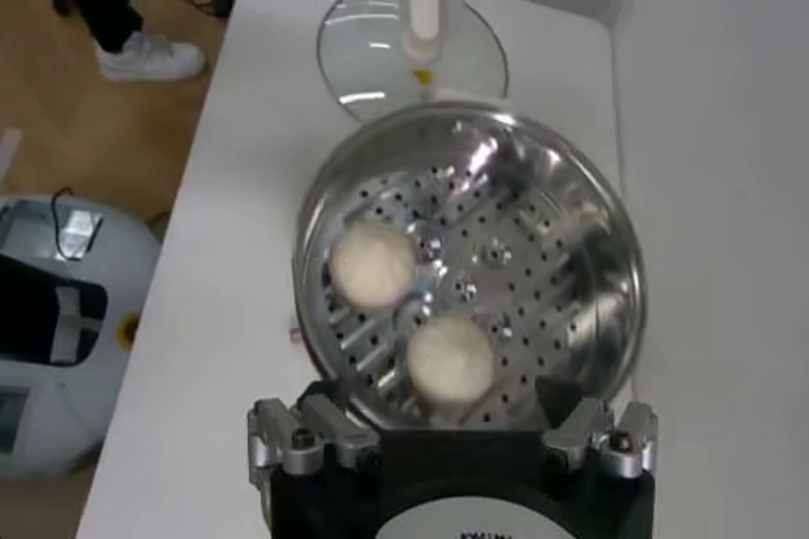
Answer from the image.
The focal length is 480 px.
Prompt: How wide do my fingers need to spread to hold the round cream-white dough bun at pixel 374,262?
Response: Approximately 7.4 cm

